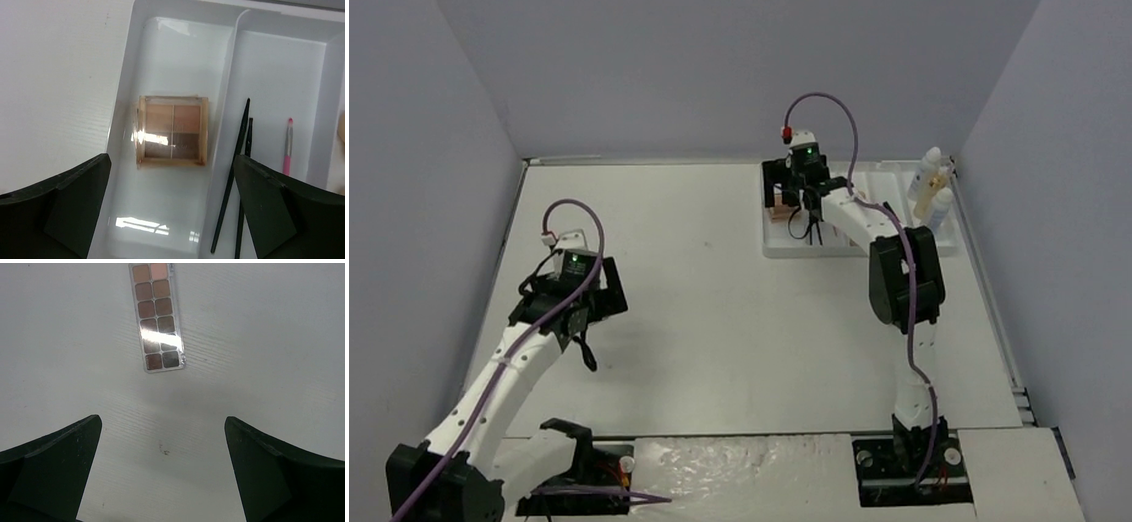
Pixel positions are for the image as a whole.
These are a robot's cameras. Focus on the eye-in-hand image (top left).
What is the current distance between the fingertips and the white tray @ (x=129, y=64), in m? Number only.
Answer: 0.114
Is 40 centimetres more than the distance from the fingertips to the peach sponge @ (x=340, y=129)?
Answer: yes
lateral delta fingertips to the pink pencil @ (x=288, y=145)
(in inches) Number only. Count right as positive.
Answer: 4.7
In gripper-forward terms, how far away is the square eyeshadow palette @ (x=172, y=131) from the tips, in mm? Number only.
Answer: 50
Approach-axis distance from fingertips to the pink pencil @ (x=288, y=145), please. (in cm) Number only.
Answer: 4.6
